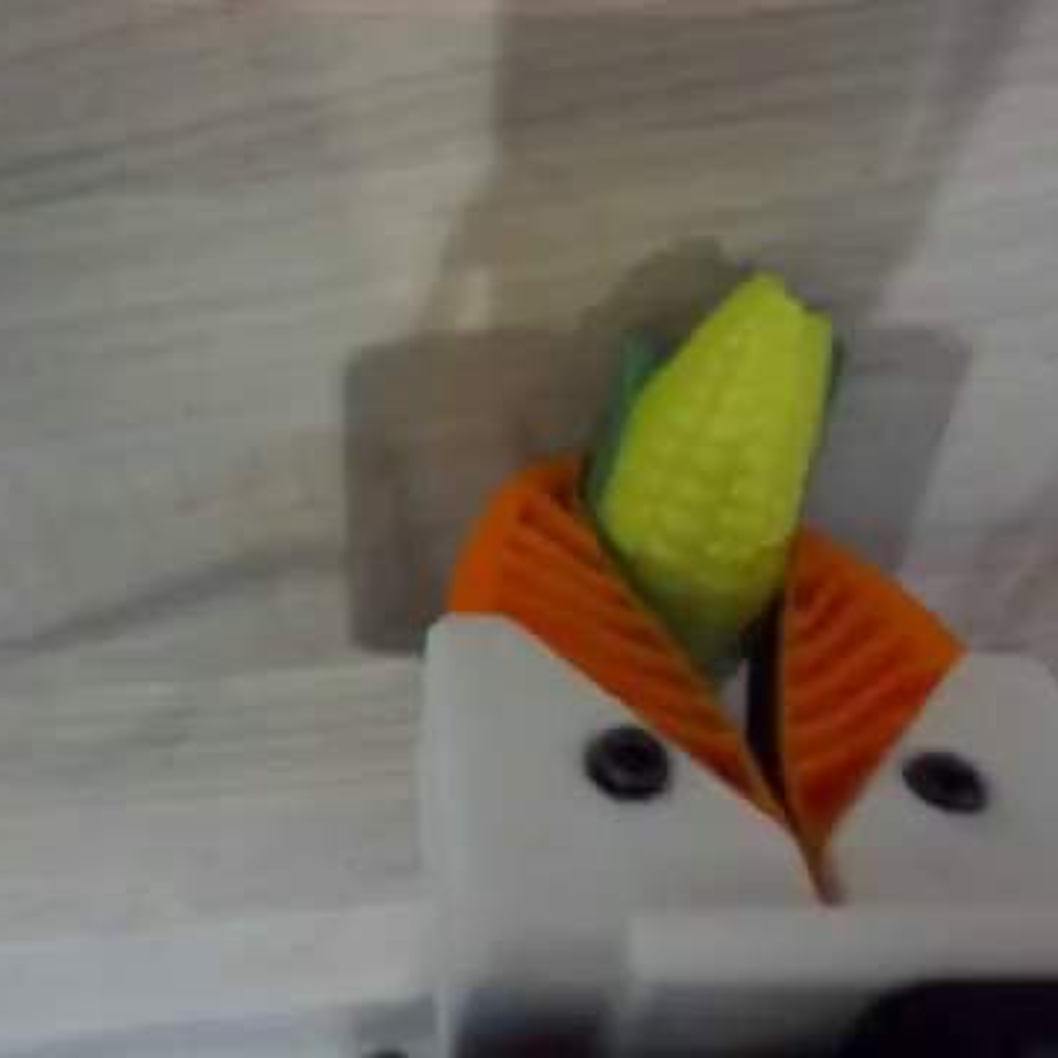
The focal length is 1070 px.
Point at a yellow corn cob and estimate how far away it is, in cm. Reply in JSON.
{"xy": [724, 462], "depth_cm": 17.3}
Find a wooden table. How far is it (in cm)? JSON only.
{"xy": [1, 354], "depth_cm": 18.0}
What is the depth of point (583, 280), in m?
0.178
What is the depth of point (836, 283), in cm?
18.0
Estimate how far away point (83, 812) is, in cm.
23.2
